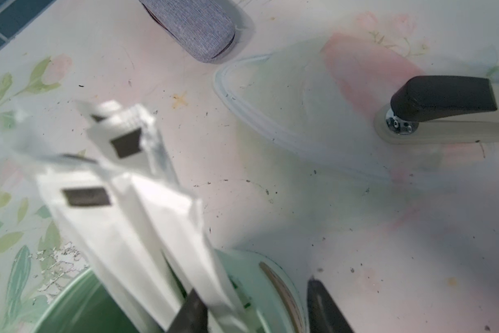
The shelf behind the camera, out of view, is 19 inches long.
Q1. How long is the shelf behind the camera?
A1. 19 inches

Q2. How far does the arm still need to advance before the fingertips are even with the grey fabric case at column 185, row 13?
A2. Estimated 277 mm.

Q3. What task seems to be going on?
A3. The gripper seems to be putting white packets into a green container or taking them out.

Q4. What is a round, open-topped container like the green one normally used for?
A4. Holding things

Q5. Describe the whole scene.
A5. A pale surface with a faded floral pattern has some dark specks scattered over it. In the lower left, white packets with dark patches stand in or over a green container, near the dark tips of a gripper. A grey fabric item lies near the top, and an object with a black top and a pale base is on the right.

